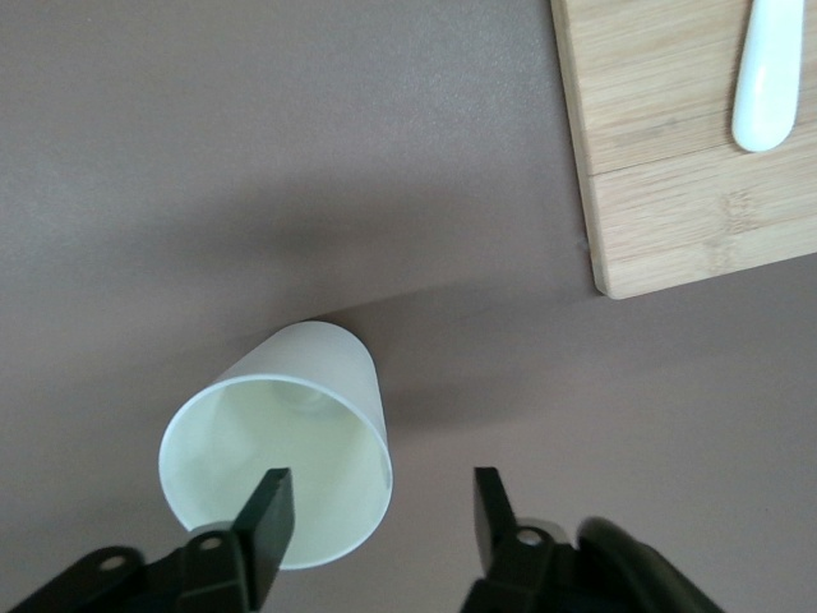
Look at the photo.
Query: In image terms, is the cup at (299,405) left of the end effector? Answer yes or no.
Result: Yes
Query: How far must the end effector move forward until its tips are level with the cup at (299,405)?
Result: 78 mm
